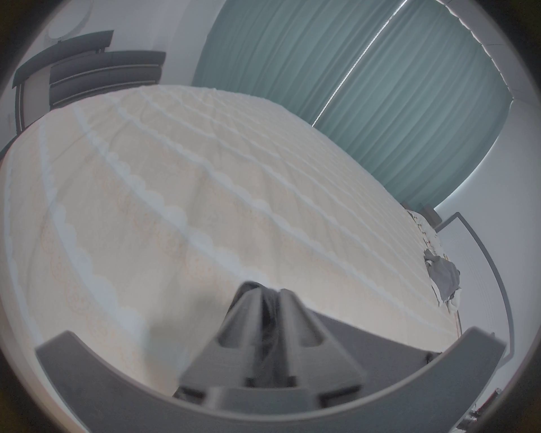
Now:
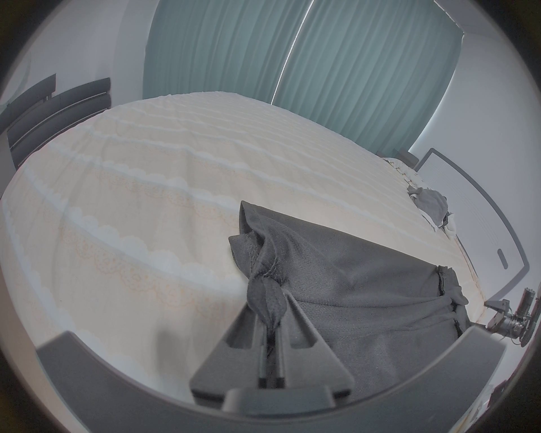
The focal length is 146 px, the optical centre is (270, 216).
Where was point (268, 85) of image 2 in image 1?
[315, 107]
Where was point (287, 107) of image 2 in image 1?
[328, 133]
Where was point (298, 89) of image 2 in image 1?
[343, 119]
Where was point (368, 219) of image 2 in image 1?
[381, 297]
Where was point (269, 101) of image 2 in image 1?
[312, 122]
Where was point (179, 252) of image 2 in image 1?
[153, 318]
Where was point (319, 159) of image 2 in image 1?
[349, 209]
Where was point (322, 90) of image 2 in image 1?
[366, 126]
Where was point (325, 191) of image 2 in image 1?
[346, 257]
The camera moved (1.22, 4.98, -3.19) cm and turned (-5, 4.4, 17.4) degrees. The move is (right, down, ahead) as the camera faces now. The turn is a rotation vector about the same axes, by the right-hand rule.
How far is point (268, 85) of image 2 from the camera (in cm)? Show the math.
Match in image 1: (315, 107)
Lens distortion: too large to triangulate
Depth: about 111.5 cm
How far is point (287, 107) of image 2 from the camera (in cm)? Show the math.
Match in image 1: (328, 133)
Lens distortion: too large to triangulate
Depth: about 125.4 cm
